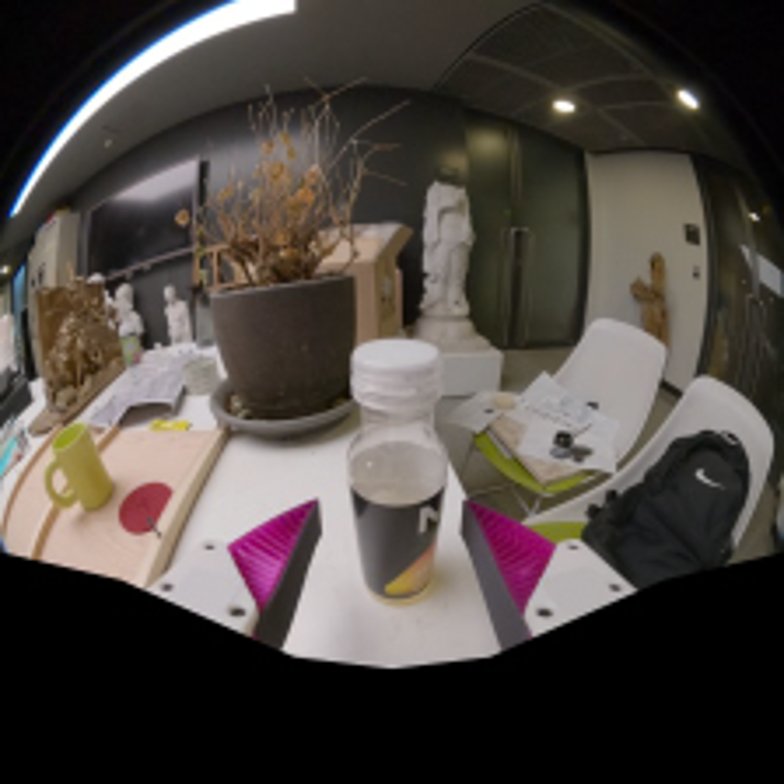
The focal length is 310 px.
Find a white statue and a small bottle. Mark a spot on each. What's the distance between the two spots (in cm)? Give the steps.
White statue: at (176, 316), depth ≈ 190.8 cm
Small bottle: at (397, 467), depth ≈ 13.8 cm
Difference in the image plane ≈ 182.3 cm
Depth difference = 190.8 - 13.8 = 177.0 cm
Straight-line distance = √(difference in the image plane² + depth difference²) = √(182.3² + 177.0²) = 254.1 cm
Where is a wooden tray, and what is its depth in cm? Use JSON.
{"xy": [169, 449], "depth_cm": 35.3}
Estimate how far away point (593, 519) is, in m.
0.515
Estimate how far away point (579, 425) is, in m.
0.861
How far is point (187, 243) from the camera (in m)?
1.833
